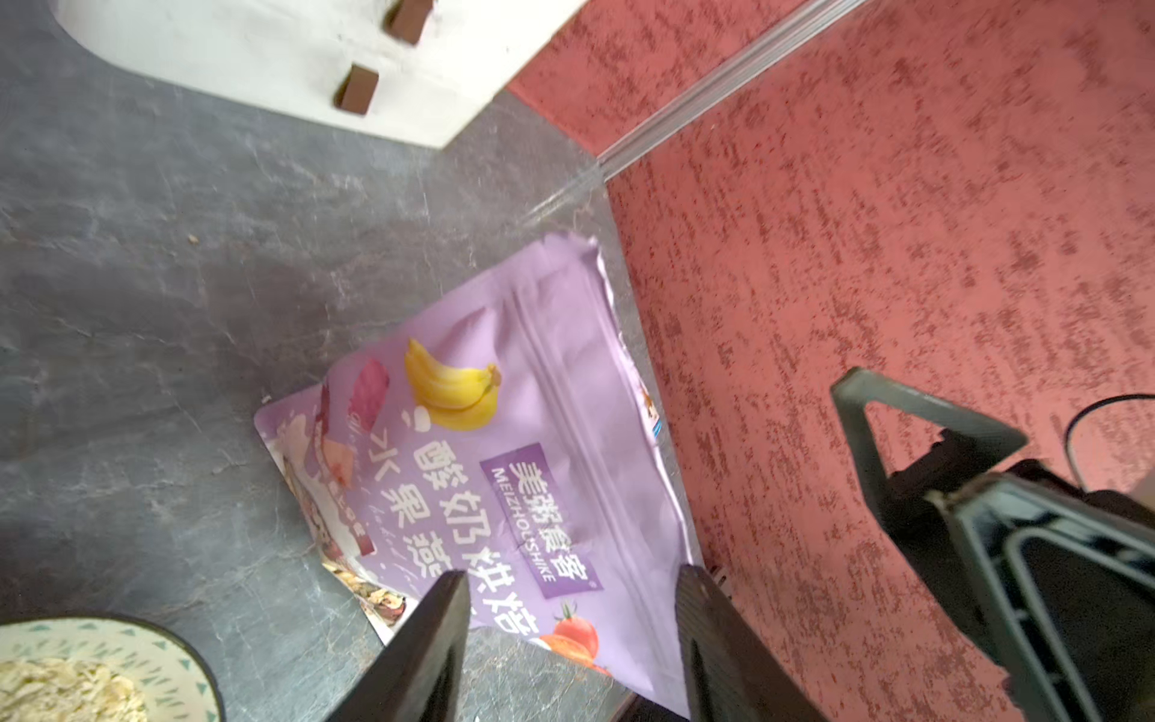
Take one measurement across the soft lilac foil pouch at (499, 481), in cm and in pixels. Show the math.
Actual size: about 14.0 cm
Edges: (417, 316), (593, 668)
Size in pixels = sqrt((593 - 417)^2 + (668 - 316)^2) = 394 px
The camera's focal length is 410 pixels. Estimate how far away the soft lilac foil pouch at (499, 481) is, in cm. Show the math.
Distance from the camera = focal length * actual size / size in pixels = 410 * 14.0 / 394 = 14.6 cm
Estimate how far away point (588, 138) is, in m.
0.755
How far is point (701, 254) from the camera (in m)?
0.718
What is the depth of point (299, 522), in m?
0.238
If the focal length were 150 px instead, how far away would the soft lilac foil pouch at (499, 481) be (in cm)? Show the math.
Distance from the camera = focal length * actual size / size in pixels = 150 * 14.0 / 394 = 5.3 cm
